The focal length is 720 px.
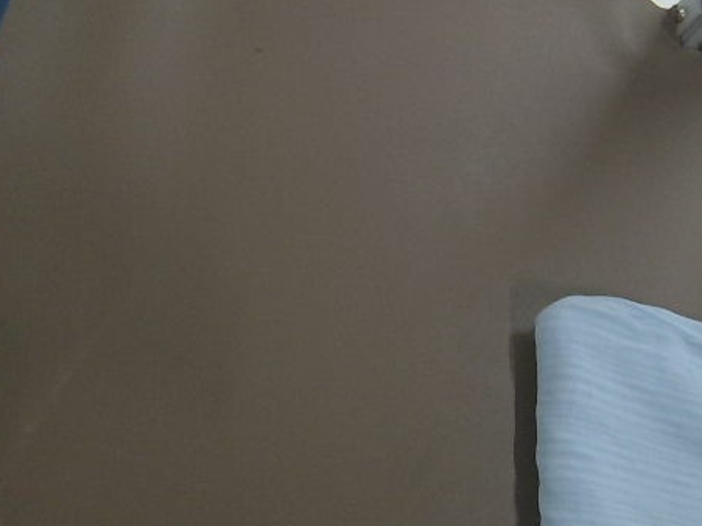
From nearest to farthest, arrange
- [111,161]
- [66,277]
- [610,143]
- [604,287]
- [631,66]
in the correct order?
[66,277] → [111,161] → [604,287] → [610,143] → [631,66]

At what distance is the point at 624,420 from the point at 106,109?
0.916 feet

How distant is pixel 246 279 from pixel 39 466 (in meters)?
0.11

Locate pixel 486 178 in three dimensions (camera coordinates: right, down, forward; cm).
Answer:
(7.0, -4.4, 37.1)

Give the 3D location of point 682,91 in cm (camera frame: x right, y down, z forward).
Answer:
(19.9, -10.4, 43.1)

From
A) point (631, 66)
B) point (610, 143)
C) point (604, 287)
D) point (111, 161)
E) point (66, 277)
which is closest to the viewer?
point (66, 277)

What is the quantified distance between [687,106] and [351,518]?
12.35 inches

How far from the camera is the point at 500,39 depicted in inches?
16.18

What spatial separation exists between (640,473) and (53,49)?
1.090ft

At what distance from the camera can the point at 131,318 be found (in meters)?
0.30

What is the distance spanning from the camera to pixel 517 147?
1.259 feet

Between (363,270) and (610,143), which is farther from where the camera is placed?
(610,143)

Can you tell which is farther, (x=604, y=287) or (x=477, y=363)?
(x=604, y=287)

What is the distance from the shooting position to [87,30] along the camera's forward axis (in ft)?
1.14

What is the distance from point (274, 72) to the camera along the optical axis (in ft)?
1.20

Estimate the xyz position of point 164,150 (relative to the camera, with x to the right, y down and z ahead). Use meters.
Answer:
(-0.084, -0.051, 0.333)

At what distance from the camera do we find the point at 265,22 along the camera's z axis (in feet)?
1.23

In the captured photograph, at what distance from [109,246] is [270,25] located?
5.68 inches

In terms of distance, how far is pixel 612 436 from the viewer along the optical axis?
13.01 inches

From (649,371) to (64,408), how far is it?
0.871 ft

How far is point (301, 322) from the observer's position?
0.32 m

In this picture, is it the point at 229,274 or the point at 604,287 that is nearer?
the point at 229,274

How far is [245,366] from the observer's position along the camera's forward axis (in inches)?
11.93
